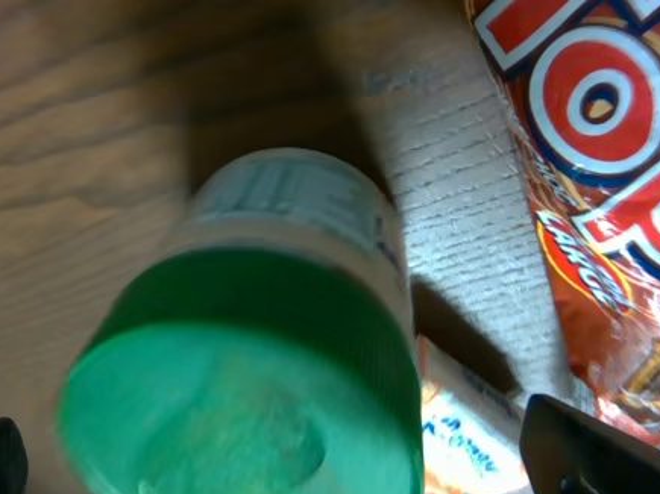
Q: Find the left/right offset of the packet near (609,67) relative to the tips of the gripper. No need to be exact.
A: It comes to 7 cm to the right.
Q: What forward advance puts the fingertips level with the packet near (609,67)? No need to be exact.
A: Something like 3 cm.
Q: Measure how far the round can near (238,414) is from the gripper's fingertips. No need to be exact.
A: The round can near (238,414) is 2 cm away.
